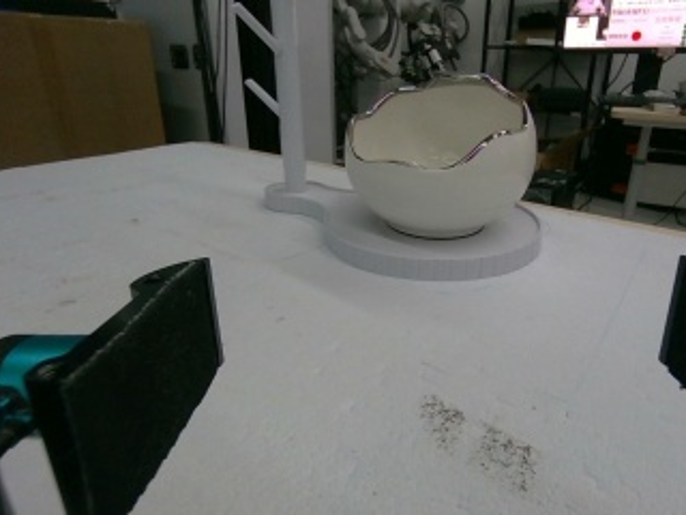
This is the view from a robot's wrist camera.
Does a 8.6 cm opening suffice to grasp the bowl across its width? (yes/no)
No.
